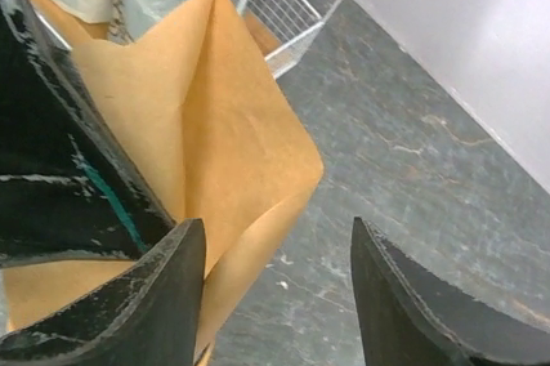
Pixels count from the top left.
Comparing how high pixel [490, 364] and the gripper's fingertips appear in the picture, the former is lower.
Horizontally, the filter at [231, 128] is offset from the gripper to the left.
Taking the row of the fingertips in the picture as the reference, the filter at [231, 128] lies above it.
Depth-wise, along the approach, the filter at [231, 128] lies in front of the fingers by 0.023 meters.
